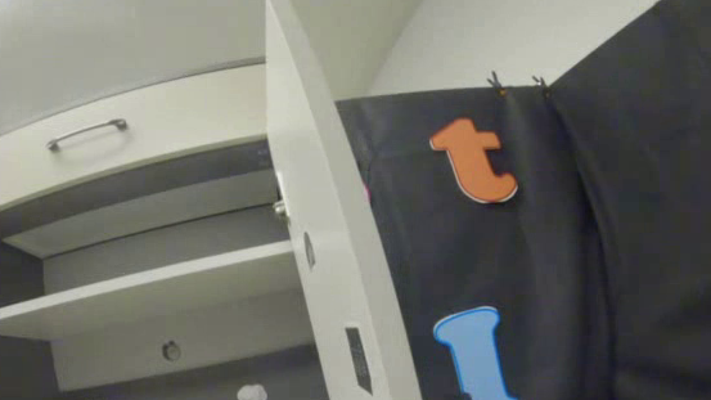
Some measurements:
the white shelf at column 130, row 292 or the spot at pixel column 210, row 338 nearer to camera The white shelf at column 130, row 292, it seems.
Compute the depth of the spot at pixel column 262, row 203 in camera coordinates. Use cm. 72.5 centimeters, roughly.
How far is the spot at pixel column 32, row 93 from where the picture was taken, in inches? The spot at pixel column 32, row 93 sits about 40.7 inches away.
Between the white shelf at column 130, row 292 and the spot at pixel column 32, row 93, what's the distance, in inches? Just about 44.7 inches.
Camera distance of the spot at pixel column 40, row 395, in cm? 45.6 centimeters from the camera.
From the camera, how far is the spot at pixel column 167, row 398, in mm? That's 560 millimeters.
